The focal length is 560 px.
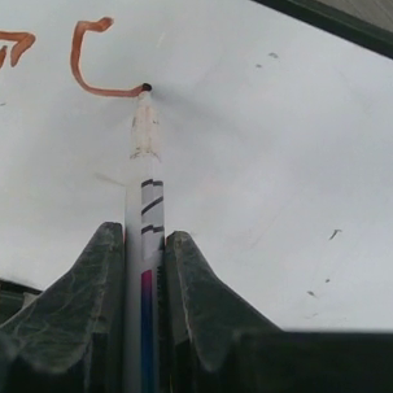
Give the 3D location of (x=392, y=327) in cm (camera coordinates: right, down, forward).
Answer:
(9.4, 6.3, 28.0)

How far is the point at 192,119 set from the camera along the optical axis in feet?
0.610

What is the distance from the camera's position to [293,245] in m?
0.236

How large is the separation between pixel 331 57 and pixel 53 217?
0.136 metres

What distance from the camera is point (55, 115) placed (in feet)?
0.627

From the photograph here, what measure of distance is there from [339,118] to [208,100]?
0.042 metres

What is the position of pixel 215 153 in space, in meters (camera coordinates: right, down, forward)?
(0.006, -0.015, 0.198)

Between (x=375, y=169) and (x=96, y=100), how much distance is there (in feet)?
0.318

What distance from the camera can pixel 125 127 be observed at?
0.192 metres

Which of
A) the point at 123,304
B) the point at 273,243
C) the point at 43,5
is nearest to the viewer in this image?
the point at 123,304

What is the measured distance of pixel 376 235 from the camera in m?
0.224

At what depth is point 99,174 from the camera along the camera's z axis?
213 mm

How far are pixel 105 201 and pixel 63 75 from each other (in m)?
0.066

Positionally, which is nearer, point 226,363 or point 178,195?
point 226,363

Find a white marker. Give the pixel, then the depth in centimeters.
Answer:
[145, 166], 14.6 centimeters

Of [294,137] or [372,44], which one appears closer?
[372,44]

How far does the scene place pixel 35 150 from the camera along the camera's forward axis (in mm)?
206

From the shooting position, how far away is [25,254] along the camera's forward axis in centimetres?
26.7
